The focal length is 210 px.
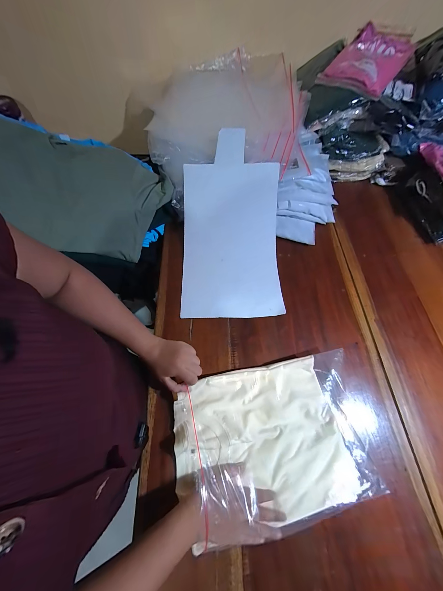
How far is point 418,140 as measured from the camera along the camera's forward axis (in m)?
0.697

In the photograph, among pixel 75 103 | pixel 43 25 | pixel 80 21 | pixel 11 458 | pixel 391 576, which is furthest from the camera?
pixel 75 103

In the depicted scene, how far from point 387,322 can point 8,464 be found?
73.3 cm

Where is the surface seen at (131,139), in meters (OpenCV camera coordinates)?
(-0.424, -0.734, 0.974)

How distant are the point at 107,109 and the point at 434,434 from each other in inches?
56.94

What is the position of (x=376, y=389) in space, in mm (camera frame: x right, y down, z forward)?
(373, 226, 496)

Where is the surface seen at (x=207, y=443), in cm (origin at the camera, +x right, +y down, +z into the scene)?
(-2.7, 29.6, 41.2)

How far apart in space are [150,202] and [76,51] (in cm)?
48.5

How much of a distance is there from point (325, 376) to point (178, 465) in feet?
1.209

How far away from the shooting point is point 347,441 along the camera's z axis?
43.7cm

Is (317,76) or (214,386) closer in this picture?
(214,386)

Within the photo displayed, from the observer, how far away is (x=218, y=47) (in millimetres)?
704

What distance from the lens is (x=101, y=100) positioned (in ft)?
2.558

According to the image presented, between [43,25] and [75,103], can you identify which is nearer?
[43,25]

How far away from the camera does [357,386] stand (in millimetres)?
498

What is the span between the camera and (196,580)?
34.3 centimetres

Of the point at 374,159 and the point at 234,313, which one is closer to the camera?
the point at 234,313

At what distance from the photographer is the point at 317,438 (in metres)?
0.430

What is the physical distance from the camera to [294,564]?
14.40 inches

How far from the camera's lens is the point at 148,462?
408mm

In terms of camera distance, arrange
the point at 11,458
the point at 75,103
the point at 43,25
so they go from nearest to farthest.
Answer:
the point at 11,458 < the point at 43,25 < the point at 75,103

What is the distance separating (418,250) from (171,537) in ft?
3.188

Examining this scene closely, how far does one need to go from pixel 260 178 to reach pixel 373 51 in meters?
0.553
